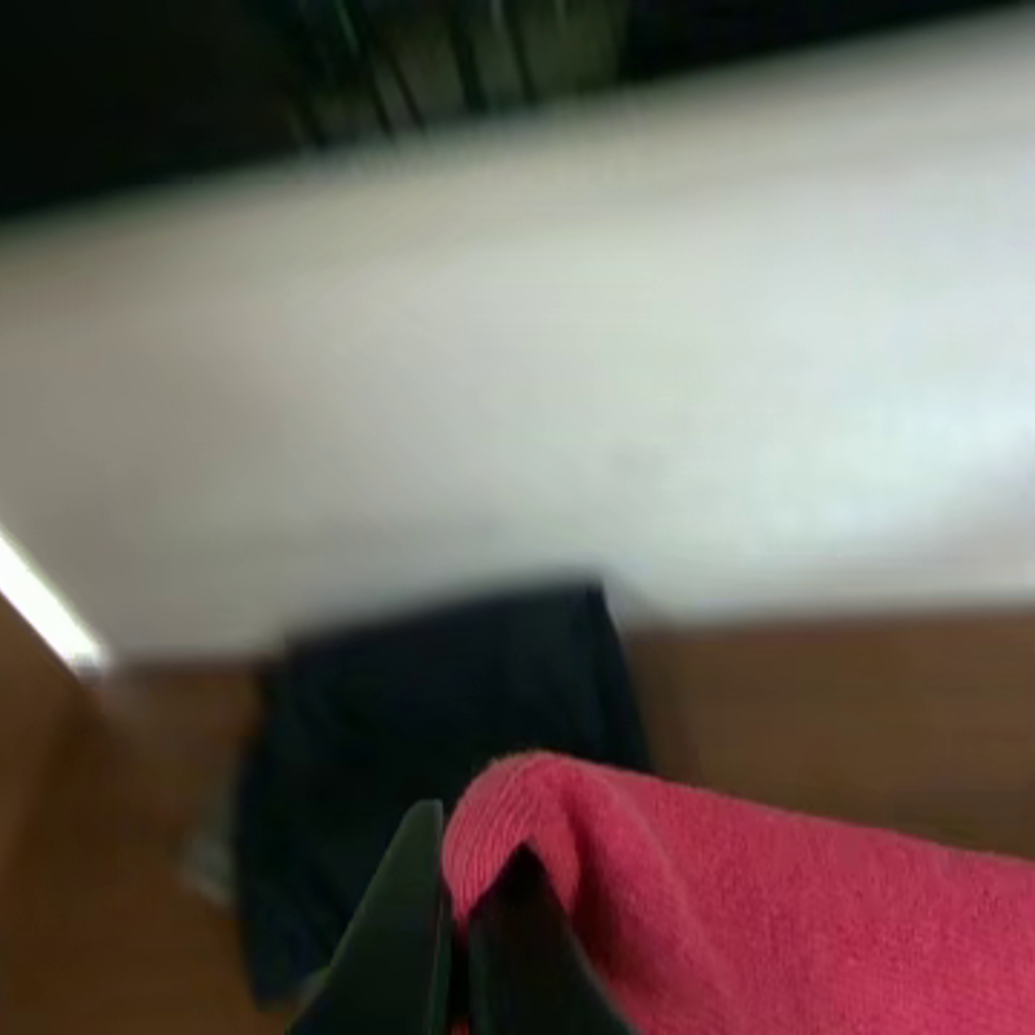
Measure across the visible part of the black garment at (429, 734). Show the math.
Actual span ~ 30.5 cm
Edges: (236, 856), (608, 621)
Apparent span = sqrt((608 - 236)**2 + (856 - 621)**2) = 440 px
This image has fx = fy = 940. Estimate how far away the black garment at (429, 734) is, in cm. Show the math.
Distance = focal length * actual span / apparent span = 940 * 30.5 / 440 = 65.2 cm
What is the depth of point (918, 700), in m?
0.652
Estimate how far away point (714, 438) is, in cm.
59.5
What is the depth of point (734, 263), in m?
0.506
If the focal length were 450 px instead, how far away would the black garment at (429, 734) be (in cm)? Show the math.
Distance = focal length * actual span / apparent span = 450 * 30.5 / 440 = 31.2 cm
